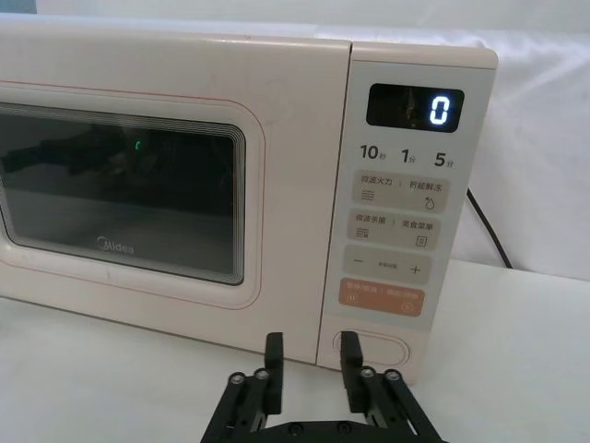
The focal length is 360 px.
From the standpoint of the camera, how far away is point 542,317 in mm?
403

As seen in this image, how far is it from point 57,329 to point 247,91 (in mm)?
286

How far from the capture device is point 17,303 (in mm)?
368

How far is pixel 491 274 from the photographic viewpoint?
49.3 cm

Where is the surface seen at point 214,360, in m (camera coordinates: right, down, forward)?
(-0.072, 0.115, 0.312)

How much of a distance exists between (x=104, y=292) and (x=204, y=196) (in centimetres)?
13.9

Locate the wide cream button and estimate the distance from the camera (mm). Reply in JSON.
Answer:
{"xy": [383, 349], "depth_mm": 275}

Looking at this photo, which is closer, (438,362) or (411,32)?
(438,362)

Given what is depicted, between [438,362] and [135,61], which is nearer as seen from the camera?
[135,61]

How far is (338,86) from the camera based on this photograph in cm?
21.5

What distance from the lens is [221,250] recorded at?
28.3 cm

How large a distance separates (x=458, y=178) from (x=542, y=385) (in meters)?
0.219

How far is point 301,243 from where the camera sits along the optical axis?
0.846 feet

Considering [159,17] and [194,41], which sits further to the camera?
[159,17]

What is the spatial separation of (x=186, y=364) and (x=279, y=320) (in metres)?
0.093

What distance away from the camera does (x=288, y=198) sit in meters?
0.248

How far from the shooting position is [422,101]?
20.8cm

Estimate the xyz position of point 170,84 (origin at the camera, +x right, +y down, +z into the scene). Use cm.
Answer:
(-8.4, -9.3, 23.5)

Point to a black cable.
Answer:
[487,224]
